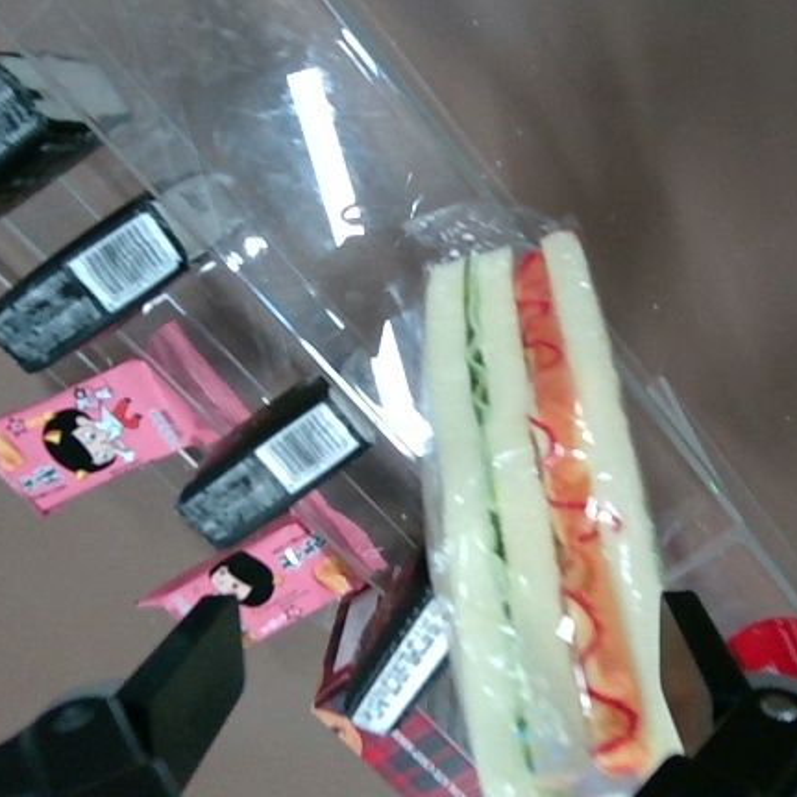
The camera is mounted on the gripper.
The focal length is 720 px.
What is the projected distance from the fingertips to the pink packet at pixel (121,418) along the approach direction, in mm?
Still 172 millimeters.
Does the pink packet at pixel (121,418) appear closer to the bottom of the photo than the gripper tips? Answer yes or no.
No.
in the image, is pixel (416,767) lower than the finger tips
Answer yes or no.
Yes.
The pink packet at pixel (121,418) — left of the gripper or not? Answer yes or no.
yes
